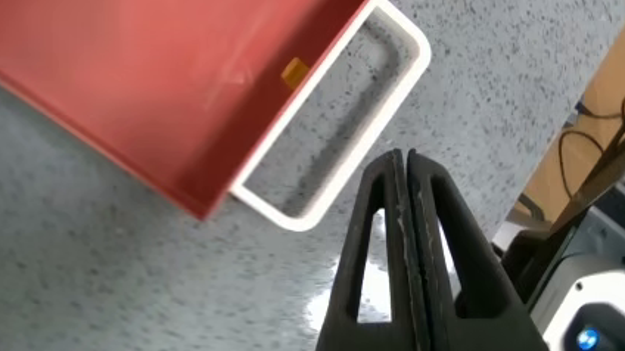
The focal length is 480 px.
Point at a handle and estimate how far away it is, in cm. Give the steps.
Pixel: (302, 221)
Edge pixels: (265, 215), (408, 21)
Span in pixels = √((408 − 265)² + (215 − 21)²) = 241 px
Actual span ≈ 14.8 cm
Depth = focal length × actual span / span in pixels = 480 × 14.8 / 241 = 29.5 cm
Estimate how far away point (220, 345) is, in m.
0.291
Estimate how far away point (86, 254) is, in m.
0.272
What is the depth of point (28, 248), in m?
0.264
